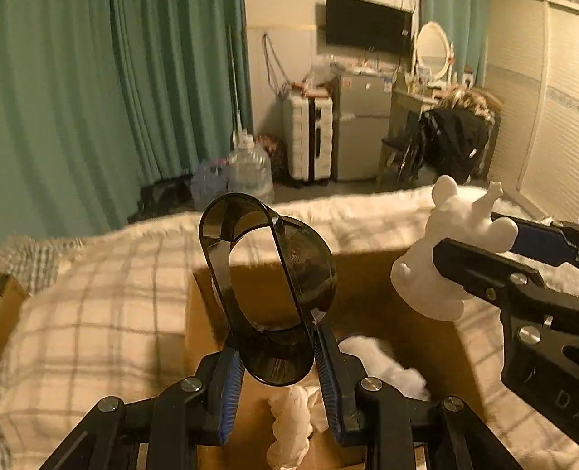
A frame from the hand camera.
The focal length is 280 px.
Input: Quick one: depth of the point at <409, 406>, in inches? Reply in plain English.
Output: The estimated depth of the point at <409, 406> from the camera is 2.6 inches.
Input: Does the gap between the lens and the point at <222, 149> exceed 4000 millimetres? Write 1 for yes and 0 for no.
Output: 0
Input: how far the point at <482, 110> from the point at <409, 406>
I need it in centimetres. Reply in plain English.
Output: The straight-line distance between the point at <482, 110> and the point at <409, 406> is 152.8 centimetres.
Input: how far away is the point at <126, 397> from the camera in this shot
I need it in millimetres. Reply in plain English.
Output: The camera sees the point at <126, 397> at a depth of 184 millimetres.
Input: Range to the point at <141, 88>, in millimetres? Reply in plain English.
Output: The point at <141, 88> has a depth from the camera of 1594 millimetres.
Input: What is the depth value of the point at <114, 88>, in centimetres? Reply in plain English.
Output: The camera is separated from the point at <114, 88> by 141.8 centimetres.
